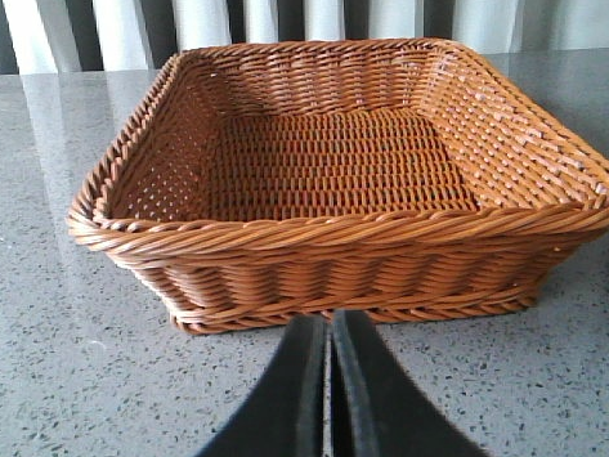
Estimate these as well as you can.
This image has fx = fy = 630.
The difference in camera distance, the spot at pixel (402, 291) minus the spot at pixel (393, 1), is -44 cm.
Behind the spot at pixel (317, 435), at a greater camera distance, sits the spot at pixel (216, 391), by 19 cm.
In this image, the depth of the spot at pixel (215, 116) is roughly 52 cm.
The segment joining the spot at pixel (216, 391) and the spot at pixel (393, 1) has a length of 58 cm.
